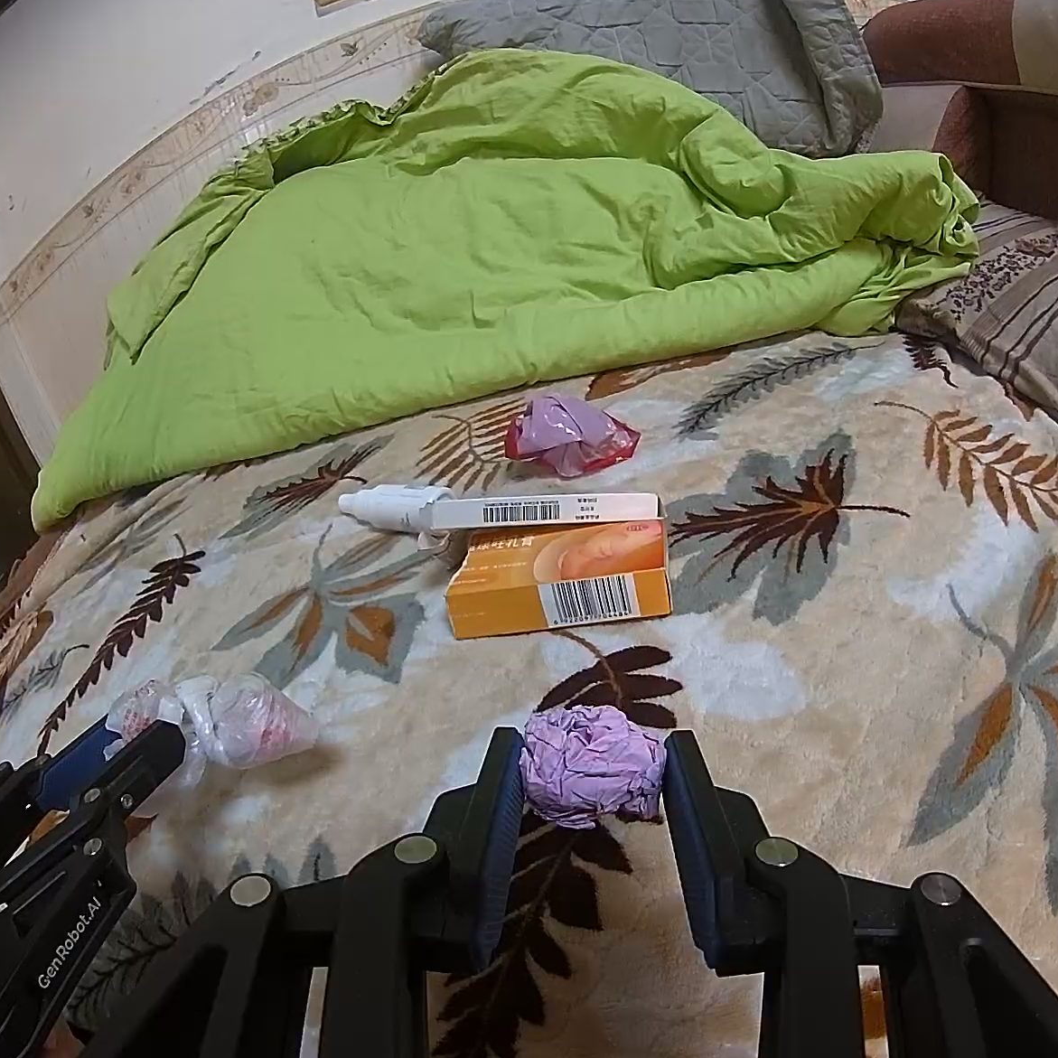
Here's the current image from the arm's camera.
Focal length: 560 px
Input: Quick question, how long is the orange box (millimetres)? Tell me briefly.
Output: 102 millimeters end to end.
Input: Next, the distance between the green quilt at (541,215) and the orange box at (546,577). Report lengths in millimetres. Tell me briefly.
Output: Close to 488 millimeters.
